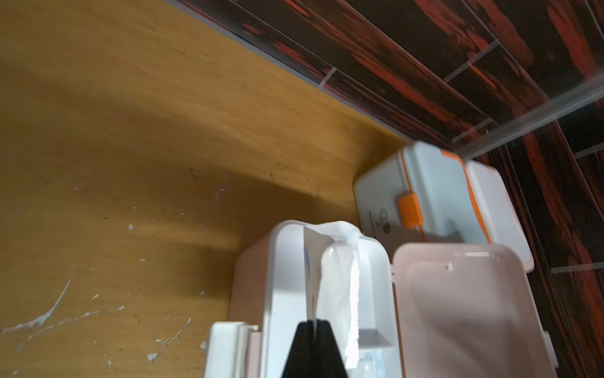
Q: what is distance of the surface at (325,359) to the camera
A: Its depth is about 70 millimetres.
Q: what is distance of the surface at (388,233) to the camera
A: Its depth is about 396 millimetres.
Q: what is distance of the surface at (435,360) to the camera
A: Its depth is about 275 millimetres.
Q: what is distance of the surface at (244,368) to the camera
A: Its depth is about 187 millimetres.
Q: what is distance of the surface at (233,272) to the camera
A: Its depth is about 325 millimetres.
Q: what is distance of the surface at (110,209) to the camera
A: Its depth is about 282 millimetres.
